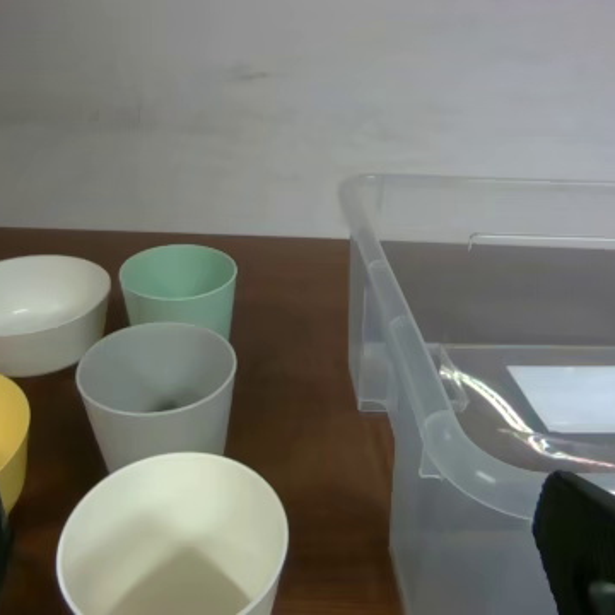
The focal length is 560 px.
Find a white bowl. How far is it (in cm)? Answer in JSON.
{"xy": [21, 310], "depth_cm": 44.9}
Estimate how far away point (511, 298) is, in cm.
42.0
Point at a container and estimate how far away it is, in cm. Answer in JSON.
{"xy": [586, 316], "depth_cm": 42.8}
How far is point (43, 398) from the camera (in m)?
0.376
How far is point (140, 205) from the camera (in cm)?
62.3
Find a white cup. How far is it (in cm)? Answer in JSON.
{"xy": [158, 368], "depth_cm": 31.1}
